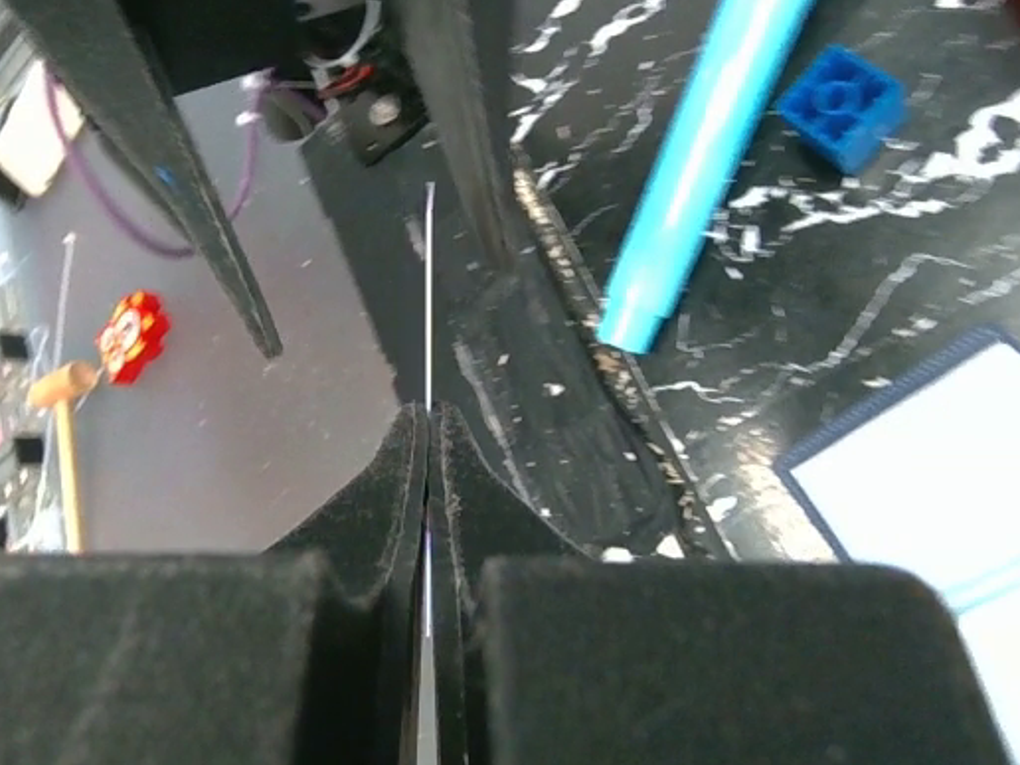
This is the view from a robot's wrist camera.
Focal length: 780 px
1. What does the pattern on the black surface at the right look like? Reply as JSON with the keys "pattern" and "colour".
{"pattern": "marble-like veins", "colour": "white"}
2. How far off is the object at (425, 303) from the object at (734, 76)? Use a full sentence.
The object at (734, 76) and the object at (425, 303) are 8.3 in apart.
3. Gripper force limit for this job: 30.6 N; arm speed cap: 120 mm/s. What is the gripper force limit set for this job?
The gripper force limit is 30.6 N.
4. is the small blue brick at (843, 105) over 4 in wide
Yes or no?
no
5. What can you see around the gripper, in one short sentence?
There is a bright blue tube-shaped object, a blue toy brick, a white cloth-like item with a dark blue edge, a small wooden mallet shape, a red flower-like piece and some wires.
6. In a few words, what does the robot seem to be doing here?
Gripping a thin object, or closing its jaws, over a cluttered table
